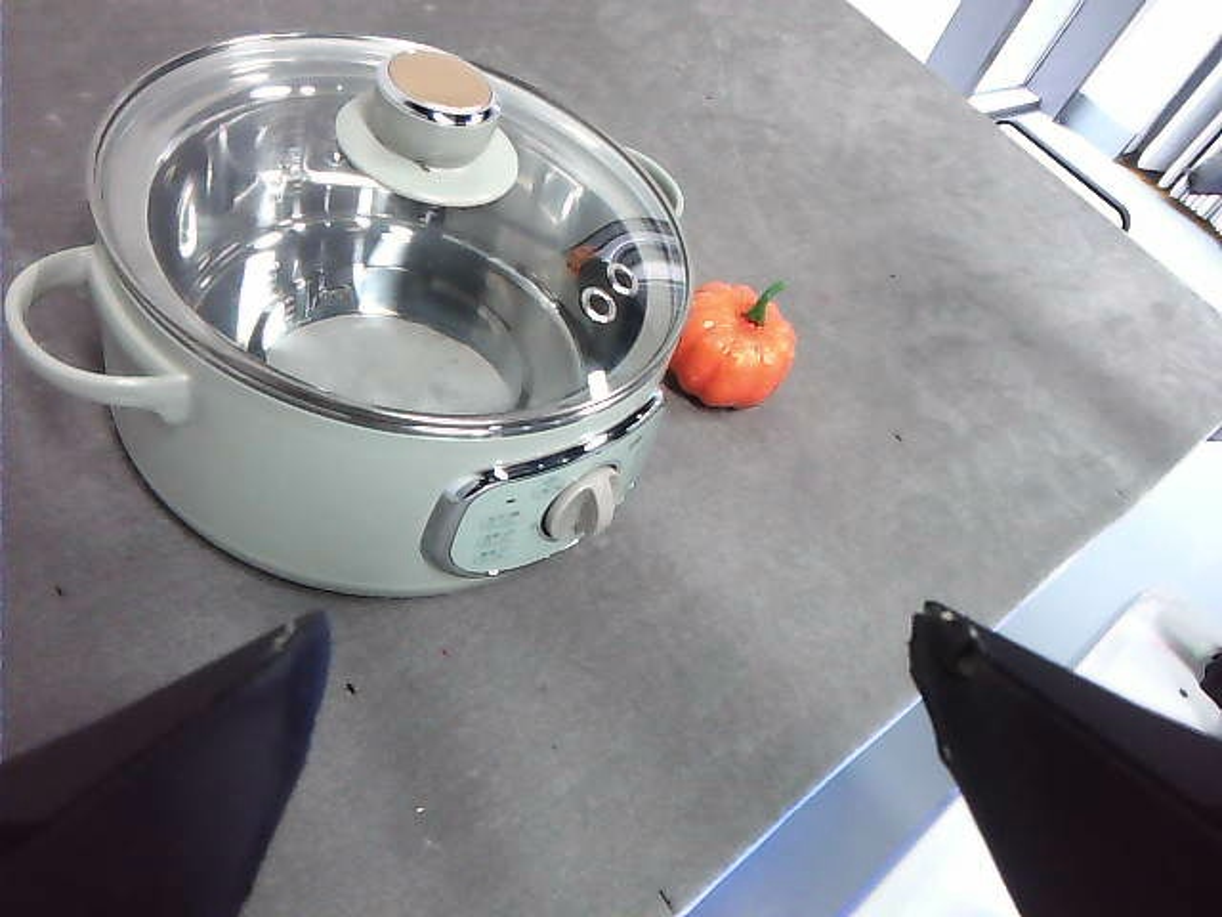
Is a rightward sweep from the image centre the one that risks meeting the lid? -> No
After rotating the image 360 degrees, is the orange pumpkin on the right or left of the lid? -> Right
